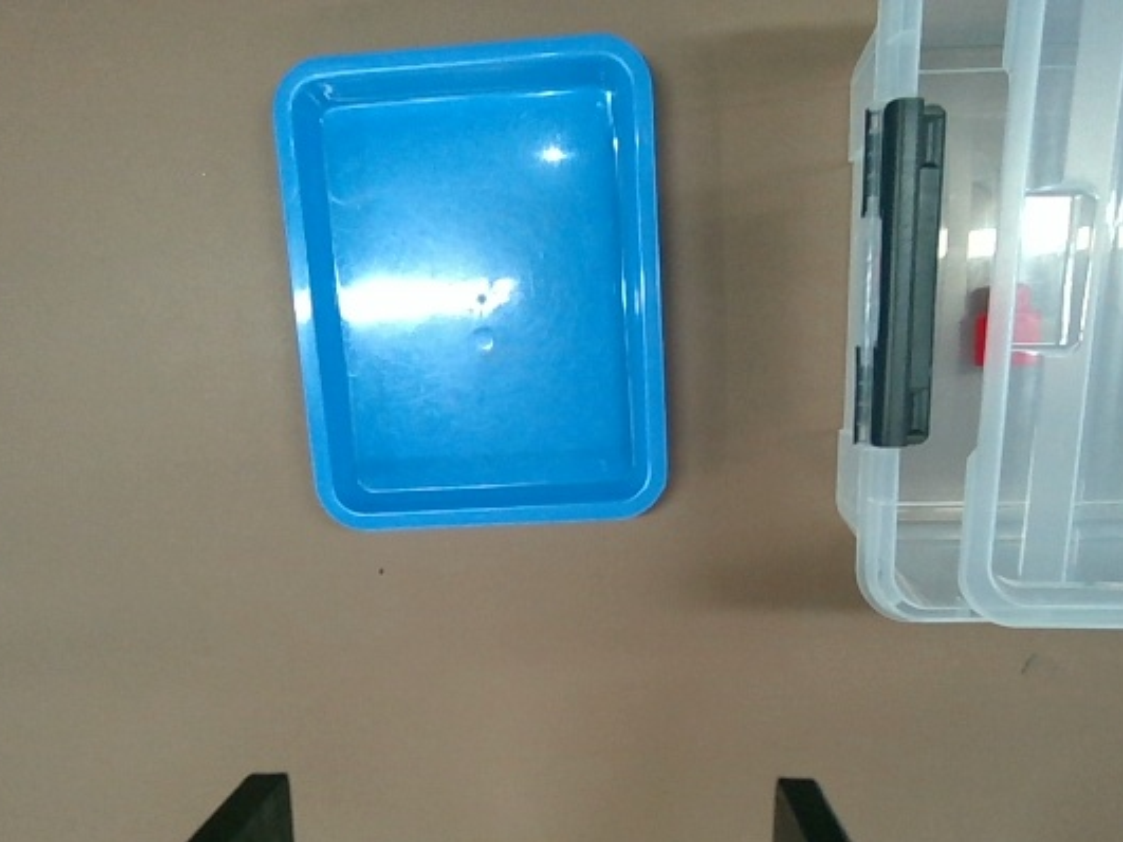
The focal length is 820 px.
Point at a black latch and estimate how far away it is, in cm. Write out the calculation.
Position in the image: (904, 138)
Opposite edges: (892, 446), (907, 99)
Size in pixels = sqrt((907 - 892)**2 + (446 - 99)**2) = 347 px
Real size ~ 17.6 cm
Depth = focal length * real size / size in pixels = 820 * 17.6 / 347 = 41.6 cm
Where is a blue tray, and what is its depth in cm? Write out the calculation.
Position in the image: (472, 185)
Opposite edges: (459, 49), (489, 520)
Size in pixels = sqrt((489 - 459)**2 + (520 - 49)**2) = 472 px
Real size ~ 32.4 cm
Depth = focal length * real size / size in pixels = 820 * 32.4 / 472 = 56.3 cm
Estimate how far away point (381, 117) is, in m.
0.586
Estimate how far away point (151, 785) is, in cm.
70.0
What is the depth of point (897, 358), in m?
0.441
